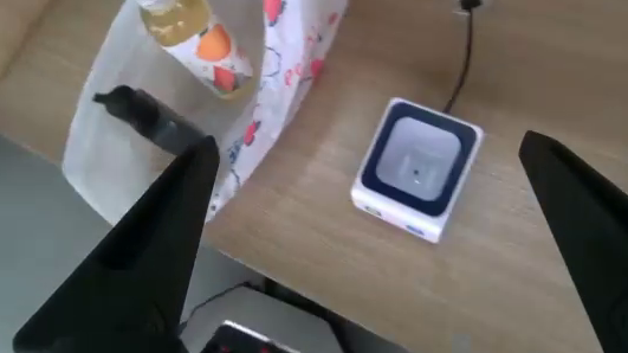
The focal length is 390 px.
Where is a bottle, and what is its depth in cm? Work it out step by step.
Location: (185, 26)
Opposite edges: (168, 50), (210, 9)
Apparent span = sqrt((210 - 168)^2 + (50 - 9)^2) = 59 px
True span: about 5.9 cm
Depth = focal length * true span / apparent span = 390 * 5.9 / 59 = 39.0 cm
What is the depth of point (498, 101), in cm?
42.8
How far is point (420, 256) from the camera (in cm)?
39.4
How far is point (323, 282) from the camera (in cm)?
40.5
